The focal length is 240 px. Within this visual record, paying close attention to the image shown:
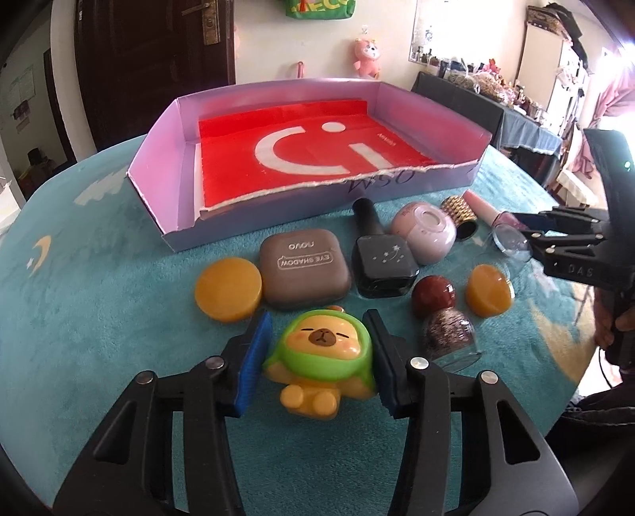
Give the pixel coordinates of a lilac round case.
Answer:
(425, 232)

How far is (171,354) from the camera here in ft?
0.351

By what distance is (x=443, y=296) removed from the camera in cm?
11.4

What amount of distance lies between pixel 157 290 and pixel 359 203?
0.499 ft

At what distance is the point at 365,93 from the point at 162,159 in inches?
12.22

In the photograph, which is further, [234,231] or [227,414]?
[234,231]

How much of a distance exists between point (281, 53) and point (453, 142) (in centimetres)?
111.4

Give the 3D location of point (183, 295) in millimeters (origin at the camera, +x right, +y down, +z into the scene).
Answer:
(-80, 26, 131)

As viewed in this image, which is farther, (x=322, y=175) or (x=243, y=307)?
(x=322, y=175)

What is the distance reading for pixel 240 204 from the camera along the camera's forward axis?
0.428 ft

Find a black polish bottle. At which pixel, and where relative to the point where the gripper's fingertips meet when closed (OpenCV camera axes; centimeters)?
(383,258), offset (3.8, -3.2, 0.2)

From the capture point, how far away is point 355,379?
0.257 ft

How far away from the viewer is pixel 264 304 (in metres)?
0.130

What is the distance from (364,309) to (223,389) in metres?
0.089

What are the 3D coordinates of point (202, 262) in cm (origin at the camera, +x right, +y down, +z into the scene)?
(-7.4, 0.6, 14.8)

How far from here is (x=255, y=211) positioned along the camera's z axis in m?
0.144

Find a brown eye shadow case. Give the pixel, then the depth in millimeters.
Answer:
[306,268], 128 millimeters

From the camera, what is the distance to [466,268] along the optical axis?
0.156 meters

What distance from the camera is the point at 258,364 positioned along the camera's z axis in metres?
0.088

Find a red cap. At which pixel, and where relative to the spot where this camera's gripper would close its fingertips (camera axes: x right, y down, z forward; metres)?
(433, 295), offset (0.061, -0.013, -0.015)

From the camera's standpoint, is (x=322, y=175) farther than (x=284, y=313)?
Yes

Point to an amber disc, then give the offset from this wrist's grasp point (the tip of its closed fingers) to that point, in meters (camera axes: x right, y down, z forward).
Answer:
[228,288], offset (-0.044, -0.017, -0.011)

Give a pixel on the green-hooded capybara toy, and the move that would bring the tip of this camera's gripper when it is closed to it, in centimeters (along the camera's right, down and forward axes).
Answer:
[324,355], offset (0.3, 0.1, -5.1)
